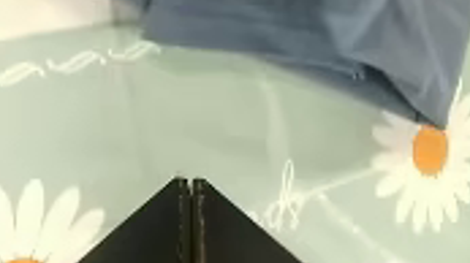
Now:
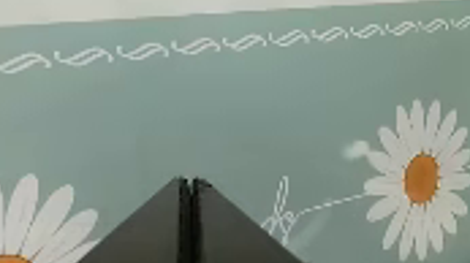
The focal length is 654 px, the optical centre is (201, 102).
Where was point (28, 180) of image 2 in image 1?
[33, 185]
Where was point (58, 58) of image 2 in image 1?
[51, 66]
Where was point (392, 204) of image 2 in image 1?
[402, 178]
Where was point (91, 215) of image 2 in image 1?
[97, 214]
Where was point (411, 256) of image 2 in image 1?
[426, 227]
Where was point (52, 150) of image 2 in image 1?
[55, 155]
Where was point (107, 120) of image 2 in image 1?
[105, 121]
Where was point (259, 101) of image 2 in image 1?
[256, 89]
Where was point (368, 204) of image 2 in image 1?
[377, 180]
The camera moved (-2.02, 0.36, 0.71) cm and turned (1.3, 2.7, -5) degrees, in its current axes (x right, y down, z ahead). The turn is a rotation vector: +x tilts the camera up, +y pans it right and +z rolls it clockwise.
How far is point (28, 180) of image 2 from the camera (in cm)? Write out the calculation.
In image 1: (33, 185)
Lens distortion: small
Corrected for the turn = (33, 185) rotated by (-1.3, -2.7, 5) degrees = (-8, 185)
Shift in x = -8 - 28 = -36 px
Pixels from centre = -8 - 201 = -209 px
Depth = (focal length * move right - pixels from centre * move ahead) / shift = (654 * (-2.02) - (-209) * 0.71) / (-36) = (-1321.08 - (-148.39)) / (-36) = -1172.69 / (-36) = 32.6 cm
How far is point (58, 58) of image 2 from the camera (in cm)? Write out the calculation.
In image 1: (51, 66)
Lens distortion: small
Corrected for the turn = (51, 66) rotated by (-1.3, -2.7, 5) degrees = (22, 66)
Shift in x = 22 - 58 = -36 px
Pixels from centre = 22 - 201 = -179 px
Depth = (focal length * move right - pixels from centre * move ahead) / shift = (654 * (-2.02) - (-179) * 0.71) / (-36) = (-1321.08 - (-127.09)) / (-36) = -1193.99 / (-36) = 33.2 cm
